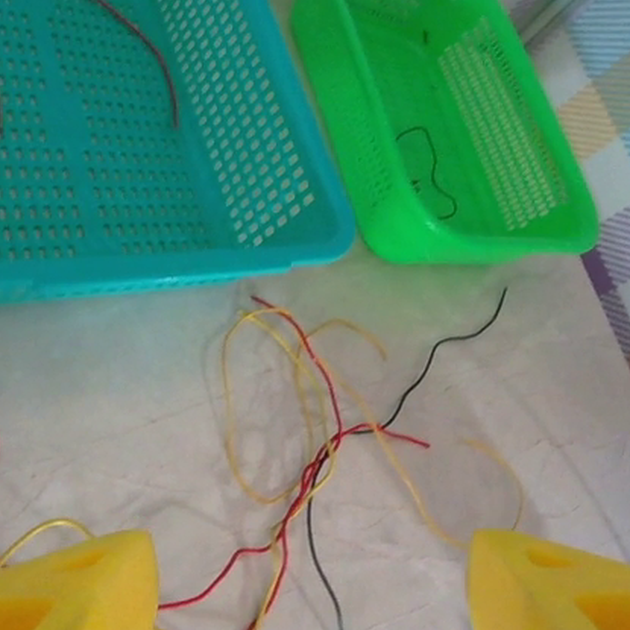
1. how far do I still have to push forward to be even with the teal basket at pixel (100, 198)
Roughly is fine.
35 centimetres along the approach axis.
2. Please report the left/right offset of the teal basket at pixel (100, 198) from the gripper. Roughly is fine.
Just about 14 centimetres to the left.
